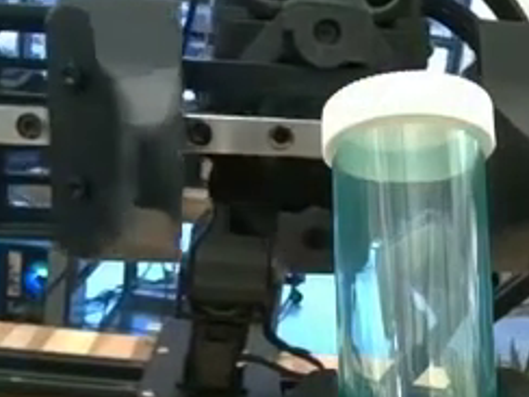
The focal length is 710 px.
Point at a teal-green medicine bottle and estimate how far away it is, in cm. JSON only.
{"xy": [408, 120], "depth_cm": 10.0}
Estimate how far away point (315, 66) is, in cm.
17.9
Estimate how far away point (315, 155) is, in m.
0.173
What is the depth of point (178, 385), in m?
0.634
